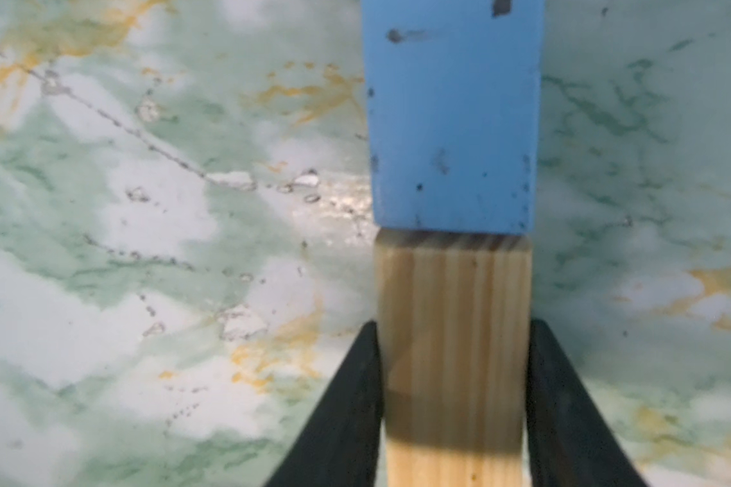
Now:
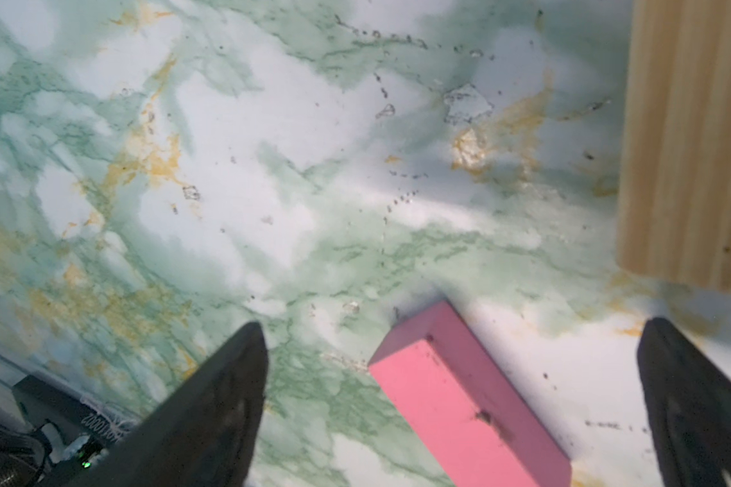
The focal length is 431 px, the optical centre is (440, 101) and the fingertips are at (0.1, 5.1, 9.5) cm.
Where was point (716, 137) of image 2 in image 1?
[451, 390]
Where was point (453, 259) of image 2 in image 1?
[244, 465]
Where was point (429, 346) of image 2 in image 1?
out of view
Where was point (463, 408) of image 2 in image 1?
out of view
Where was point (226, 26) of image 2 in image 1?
out of view
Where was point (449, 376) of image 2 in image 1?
out of view
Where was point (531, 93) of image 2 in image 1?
[304, 313]
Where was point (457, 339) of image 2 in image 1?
out of view
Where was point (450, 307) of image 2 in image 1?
out of view
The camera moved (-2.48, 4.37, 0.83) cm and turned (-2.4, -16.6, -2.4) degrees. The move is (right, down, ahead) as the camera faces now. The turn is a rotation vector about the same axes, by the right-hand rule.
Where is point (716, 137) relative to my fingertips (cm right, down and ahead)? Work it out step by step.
Match in image 1: (451, 390)
Lens distortion: small
Corrected for the turn = (451, 390) rotated by (2.4, 16.6, 2.4) degrees = (566, 380)
Parallax in y = 380 - 137 = 243 px
Pixels from centre = 380 - 101 = 279 px
Depth = (focal length × move down - pixels from centre × move ahead) / parallax = (431 × 4.37 - 279 × 0.83) / 243 = (1883.47 - 231.57) / 243 = 1651.9 / 243 = 6.8 cm
Right of the camera = (x - centre x) × depth / focal length = (716 - 440) × 6.8 / 431 = 4.4 cm
Down from the camera = (y - centre y) × depth / focal length = (137 - 101) × 6.8 / 431 = 0.6 cm
Offset = (right, down, depth) - fingertips = (4.4, 0.6, 6.8) - (0.1, 5.1, 9.5) = (4.3, -4.5, -2.7) cm
Would closing now pinch that exact spot? no
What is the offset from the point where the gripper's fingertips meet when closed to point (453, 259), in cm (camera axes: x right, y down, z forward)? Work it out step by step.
Match in image 1: (244, 465)
Lens distortion: small, but non-square pixels can throw off triangulation
Depth ≈ 12.3 cm
Right of the camera ≈ 0.4 cm
Down from the camera ≈ 4.2 cm
Offset = (right, down, depth) - fingertips = (0.4, 4.2, 12.3) - (0.1, 5.1, 9.5) = (0.3, -0.9, 2.8) cm
Would closing now pinch that exact spot? no
